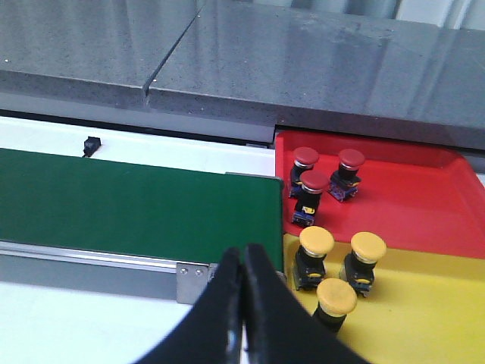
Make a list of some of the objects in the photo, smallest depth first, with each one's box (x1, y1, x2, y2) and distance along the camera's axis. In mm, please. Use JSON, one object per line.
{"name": "small black object", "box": [293, 246, 326, 290], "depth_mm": 420}
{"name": "small black object", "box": [340, 252, 377, 297], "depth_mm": 421}
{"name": "green board", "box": [0, 149, 283, 270], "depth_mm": 433}
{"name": "yellow tray", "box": [283, 234, 485, 364], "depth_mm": 440}
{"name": "red tray", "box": [276, 131, 485, 259], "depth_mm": 596}
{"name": "small black object", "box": [83, 136, 101, 158], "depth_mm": 625}

